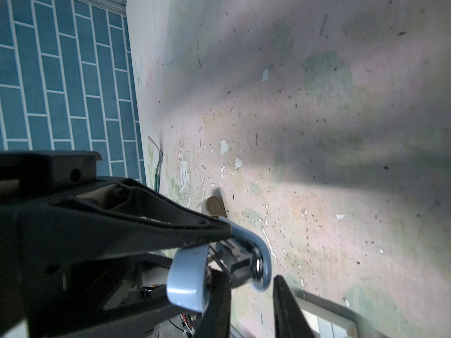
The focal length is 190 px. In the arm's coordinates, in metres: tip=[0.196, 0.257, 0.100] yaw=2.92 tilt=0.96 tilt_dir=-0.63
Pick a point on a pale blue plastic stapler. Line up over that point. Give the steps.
Pale blue plastic stapler: at (187, 278)
Where the gripper would land: (246, 285)
Error right in the image: about -0.005 m
Error up in the image: about 0.012 m
Image right, in the arm's axes = (cos(yaw), sin(yaw)) = (cos(2.92), sin(2.92)) = (-0.976, 0.220)
Image up, in the arm's axes = (-sin(yaw), cos(yaw)) = (-0.220, -0.976)
Move = error right * image right + error up * image up = -0.005 * (-0.976, 0.220) + 0.012 * (-0.220, -0.976) = (0.002, -0.013) m
Target = tip + move = (0.196, 0.257) + (0.002, -0.013) = (0.198, 0.244) m
Distance to move = sqrt(0.002^2 + (-0.013)^2) = 0.013 m
Lined up to begin with (within 0.02 m)? 0.013 < 0.02, so yes
